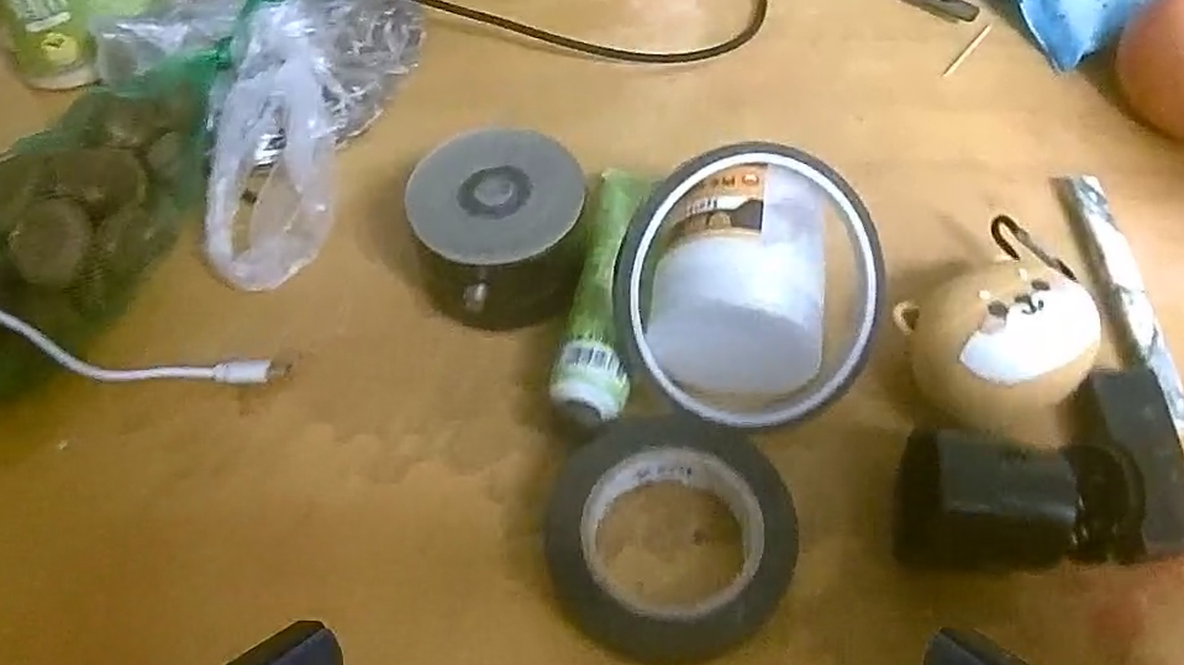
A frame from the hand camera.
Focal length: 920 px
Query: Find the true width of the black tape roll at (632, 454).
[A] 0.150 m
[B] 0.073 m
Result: [B]
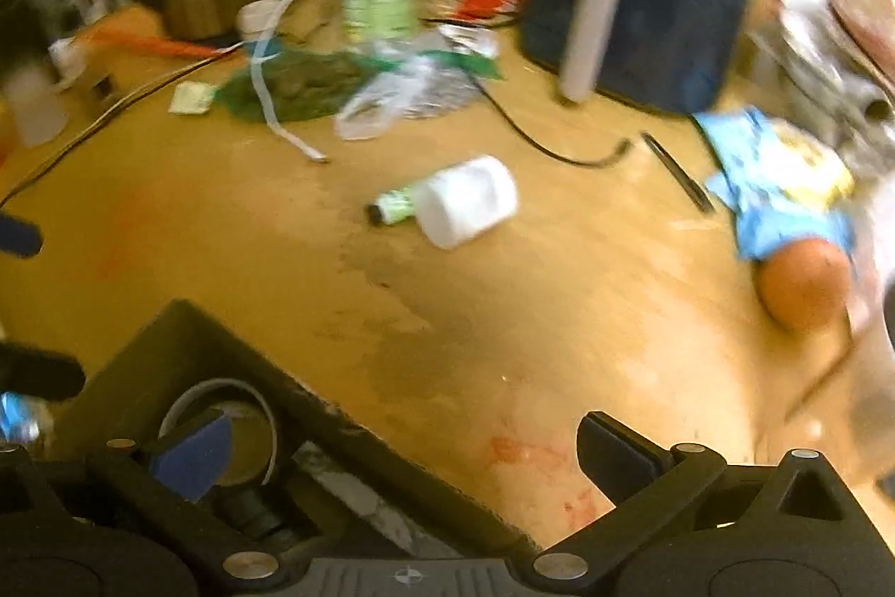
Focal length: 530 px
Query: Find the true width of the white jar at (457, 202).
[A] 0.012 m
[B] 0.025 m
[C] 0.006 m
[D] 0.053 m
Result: [D]
